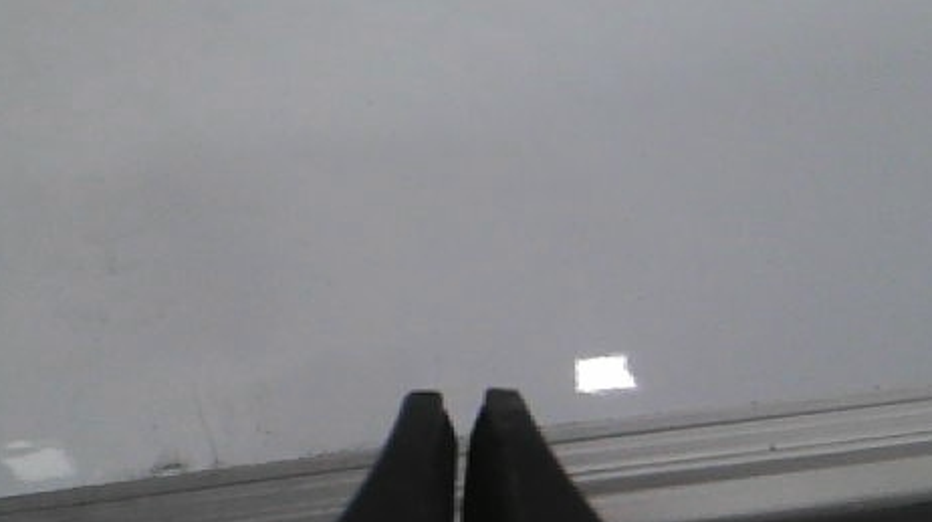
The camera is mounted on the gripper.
State the lateral offset of the rail at (x=783, y=444) with respect to the gripper tips.
1) 5 centimeters to the left 2) 5 centimeters to the right
2)
How far past the fingertips, in the pointing direction, is the rail at (x=783, y=444)?
4 centimeters
